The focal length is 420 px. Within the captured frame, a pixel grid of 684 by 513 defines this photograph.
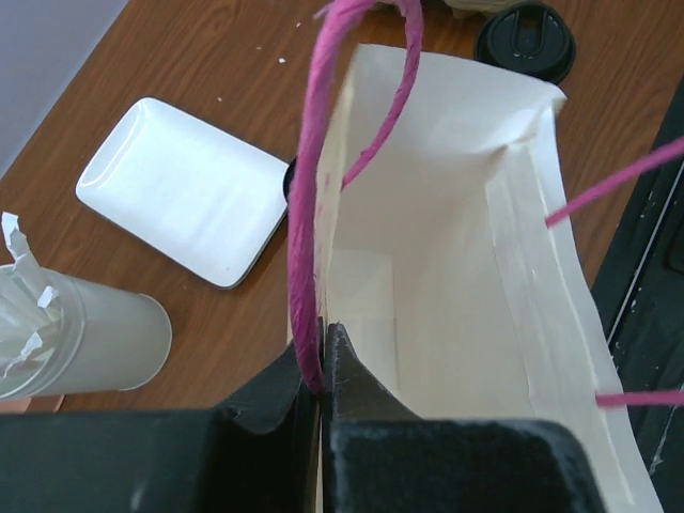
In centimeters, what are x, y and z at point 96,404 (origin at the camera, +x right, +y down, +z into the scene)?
(-27.5, 15.8, 45.0)

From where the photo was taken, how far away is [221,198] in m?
0.460

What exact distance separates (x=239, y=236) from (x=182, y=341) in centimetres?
13.2

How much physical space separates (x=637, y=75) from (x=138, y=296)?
1.949ft

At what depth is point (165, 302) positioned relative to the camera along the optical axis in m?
0.467

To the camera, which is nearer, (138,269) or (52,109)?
(138,269)

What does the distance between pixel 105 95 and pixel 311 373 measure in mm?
614

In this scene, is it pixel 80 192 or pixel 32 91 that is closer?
pixel 80 192

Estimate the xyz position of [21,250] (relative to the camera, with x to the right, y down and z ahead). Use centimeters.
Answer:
(-22.1, -0.6, 27.9)

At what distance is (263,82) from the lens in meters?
0.522

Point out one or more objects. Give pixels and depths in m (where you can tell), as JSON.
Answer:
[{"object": "white tray", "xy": [182, 192], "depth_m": 0.469}, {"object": "bench", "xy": [192, 53], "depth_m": 0.552}, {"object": "white cup", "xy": [96, 342], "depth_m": 0.347}, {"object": "black lid", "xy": [526, 37], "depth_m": 0.366}, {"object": "open paper bag", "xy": [449, 267]}]

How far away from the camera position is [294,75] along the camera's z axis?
51.8 centimetres

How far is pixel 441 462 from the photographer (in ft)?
0.104

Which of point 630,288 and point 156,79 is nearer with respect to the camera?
point 630,288

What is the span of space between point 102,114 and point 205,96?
0.482ft

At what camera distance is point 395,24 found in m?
0.515

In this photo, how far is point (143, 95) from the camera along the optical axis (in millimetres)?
546

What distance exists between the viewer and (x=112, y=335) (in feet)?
1.198
